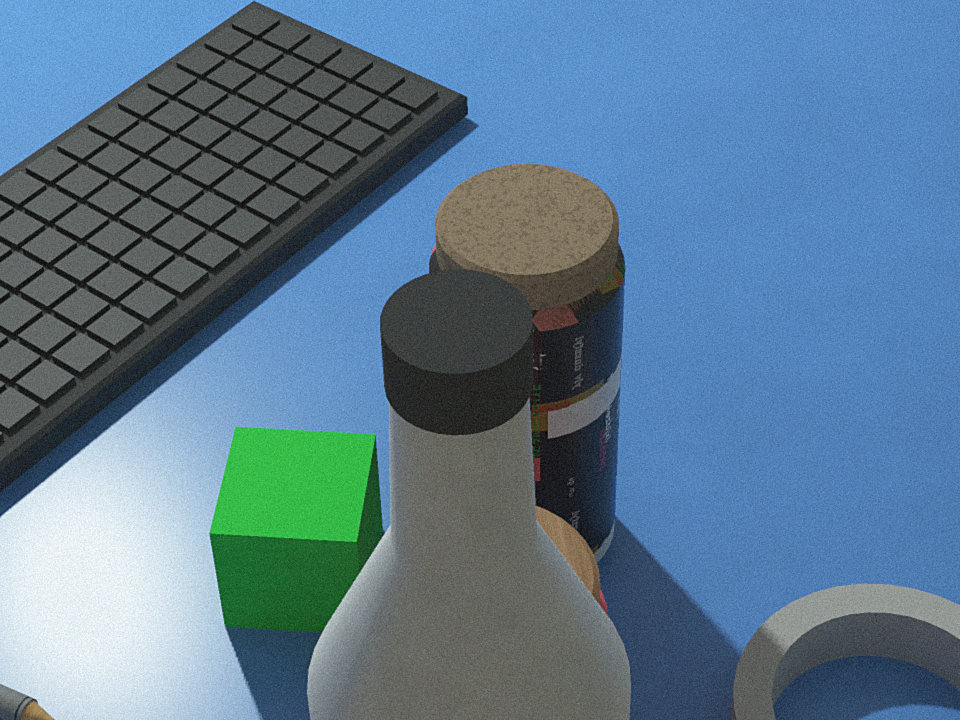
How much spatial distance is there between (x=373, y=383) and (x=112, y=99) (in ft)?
0.694

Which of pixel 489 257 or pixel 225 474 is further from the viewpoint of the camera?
pixel 225 474

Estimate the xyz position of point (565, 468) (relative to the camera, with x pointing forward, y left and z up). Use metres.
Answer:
(0.694, -0.029, -0.037)

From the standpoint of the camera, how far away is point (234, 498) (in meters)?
0.708

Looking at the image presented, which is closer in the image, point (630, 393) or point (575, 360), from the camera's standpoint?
point (575, 360)

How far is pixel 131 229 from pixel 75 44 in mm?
162

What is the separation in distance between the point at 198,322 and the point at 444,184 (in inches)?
5.38

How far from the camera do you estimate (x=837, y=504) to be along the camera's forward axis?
2.520ft

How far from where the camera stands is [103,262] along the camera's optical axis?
2.783 ft

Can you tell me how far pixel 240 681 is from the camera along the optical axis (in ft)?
2.343

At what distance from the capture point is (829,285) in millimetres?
855

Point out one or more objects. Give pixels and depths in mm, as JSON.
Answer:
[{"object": "block", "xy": [294, 525], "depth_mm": 698}]

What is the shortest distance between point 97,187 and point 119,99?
0.216 feet

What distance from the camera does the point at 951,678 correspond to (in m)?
0.706

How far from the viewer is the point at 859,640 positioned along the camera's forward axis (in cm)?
71.1

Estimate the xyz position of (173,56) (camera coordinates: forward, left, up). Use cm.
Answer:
(95.6, 14.2, 14.1)

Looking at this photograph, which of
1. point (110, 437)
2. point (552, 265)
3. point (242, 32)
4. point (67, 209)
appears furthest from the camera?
point (242, 32)

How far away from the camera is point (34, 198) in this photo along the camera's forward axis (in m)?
0.883
